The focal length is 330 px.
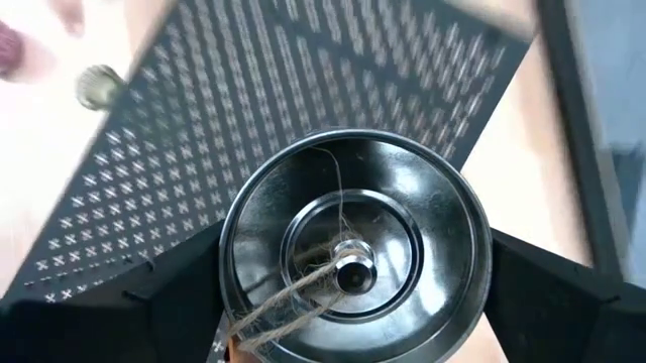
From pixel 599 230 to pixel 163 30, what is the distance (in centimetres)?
40.7

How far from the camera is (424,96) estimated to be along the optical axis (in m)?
0.203

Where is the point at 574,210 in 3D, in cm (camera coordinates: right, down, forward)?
(25.2, 2.9, 32.2)

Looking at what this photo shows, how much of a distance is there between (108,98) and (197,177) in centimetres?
13.5

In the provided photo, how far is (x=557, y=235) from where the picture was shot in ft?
1.057

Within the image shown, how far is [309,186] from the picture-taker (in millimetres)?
93

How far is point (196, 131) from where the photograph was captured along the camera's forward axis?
21.2 centimetres

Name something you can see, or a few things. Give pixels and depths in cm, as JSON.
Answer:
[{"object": "wick", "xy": [313, 275], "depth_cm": 8.8}]

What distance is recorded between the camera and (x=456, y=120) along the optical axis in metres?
0.201

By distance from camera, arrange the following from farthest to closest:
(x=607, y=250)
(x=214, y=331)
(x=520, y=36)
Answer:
(x=607, y=250), (x=520, y=36), (x=214, y=331)

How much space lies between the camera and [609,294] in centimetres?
6.2

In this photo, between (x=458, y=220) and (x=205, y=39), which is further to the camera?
(x=205, y=39)

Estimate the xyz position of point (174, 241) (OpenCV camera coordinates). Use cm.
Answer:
(-9.5, 3.9, 21.1)

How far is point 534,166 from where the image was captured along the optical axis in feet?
1.070

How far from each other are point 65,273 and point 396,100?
244mm

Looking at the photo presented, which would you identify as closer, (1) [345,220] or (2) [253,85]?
(1) [345,220]

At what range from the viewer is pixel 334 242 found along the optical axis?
92 mm

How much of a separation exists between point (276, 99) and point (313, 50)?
0.129 feet
